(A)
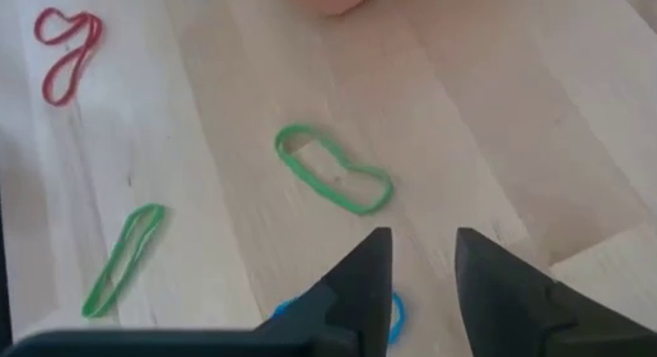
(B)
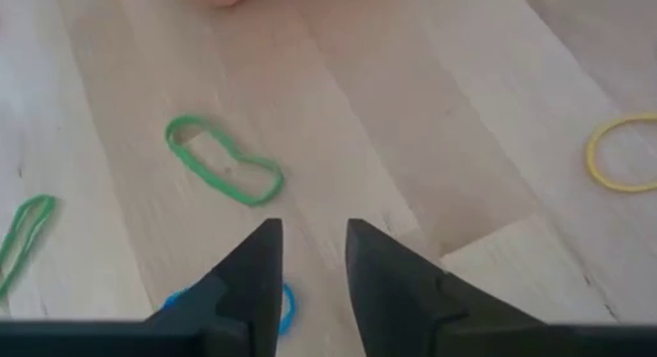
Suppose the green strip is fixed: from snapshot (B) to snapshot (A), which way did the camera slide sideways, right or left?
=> left
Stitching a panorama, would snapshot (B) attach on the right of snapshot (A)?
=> yes
